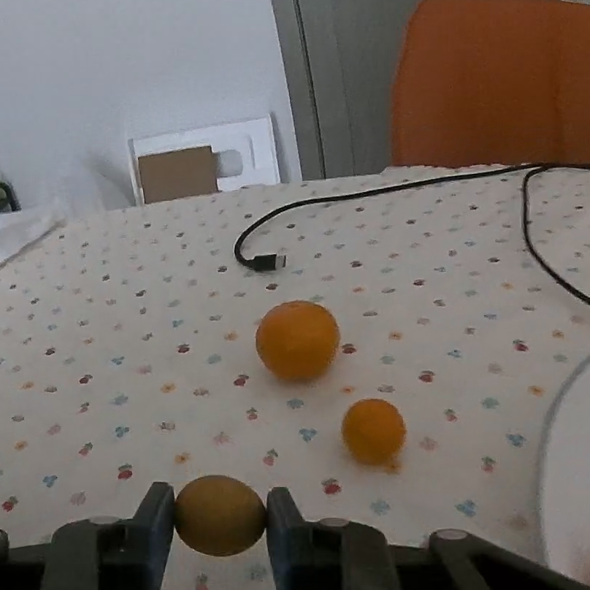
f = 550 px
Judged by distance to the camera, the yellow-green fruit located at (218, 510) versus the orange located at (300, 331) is closer.
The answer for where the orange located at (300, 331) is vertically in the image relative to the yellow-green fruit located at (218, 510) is up.
